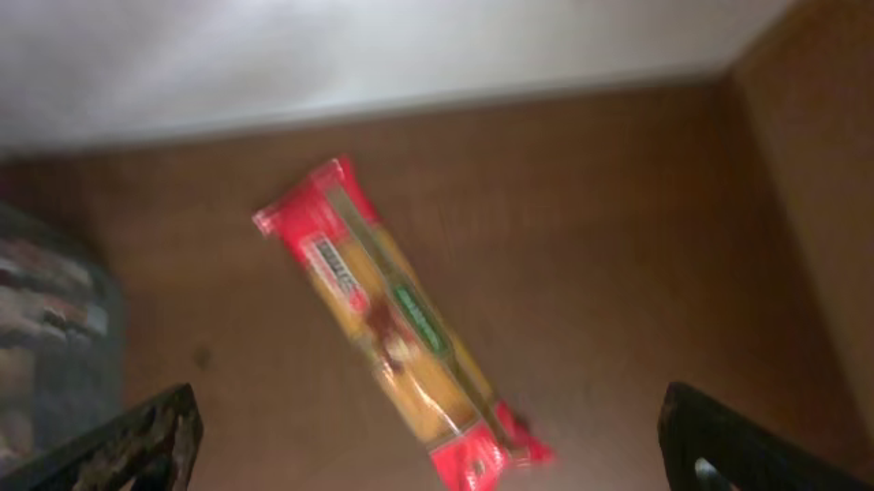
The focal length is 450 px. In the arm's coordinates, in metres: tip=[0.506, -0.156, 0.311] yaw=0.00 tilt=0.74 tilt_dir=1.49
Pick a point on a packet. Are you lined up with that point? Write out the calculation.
Packet: at (478, 442)
Going straight down, the gripper lands at: (410, 389)
Offset right in the image: about 0.053 m
Offset up in the image: about -0.038 m
Image right, in the arm's axes = (cos(yaw), sin(yaw)) = (cos(0.00), sin(0.00)) = (1.000, 0.000)
Image up, in the arm's axes = (-sin(yaw), cos(yaw)) = (0.000, 1.000)
Move = offset right * image right + offset up * image up = 0.053 * (1.000, 0.000) + (-0.038) * (0.000, 1.000) = (0.053, -0.038) m
Target = tip + move = (0.506, -0.156) + (0.053, -0.038) = (0.559, -0.194) m
Distance to move = sqrt(0.053^2 + (-0.038)^2) = 0.065 m
Lined up (within 0.02 m)? 0.065 >= 0.02, so no
